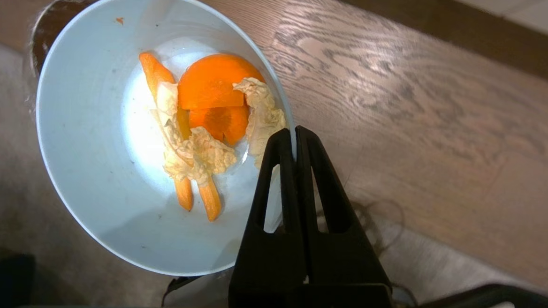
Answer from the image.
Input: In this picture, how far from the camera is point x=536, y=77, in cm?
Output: roughly 64.2 centimetres
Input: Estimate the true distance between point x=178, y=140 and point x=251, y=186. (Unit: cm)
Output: roughly 4.6 centimetres
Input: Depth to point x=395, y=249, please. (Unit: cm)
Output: roughly 74.8 centimetres
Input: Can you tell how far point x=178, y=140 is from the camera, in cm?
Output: roughly 14.7 centimetres
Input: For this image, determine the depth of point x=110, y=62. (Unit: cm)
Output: roughly 14.7 centimetres
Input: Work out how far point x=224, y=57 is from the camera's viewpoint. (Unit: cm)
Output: roughly 14.7 centimetres
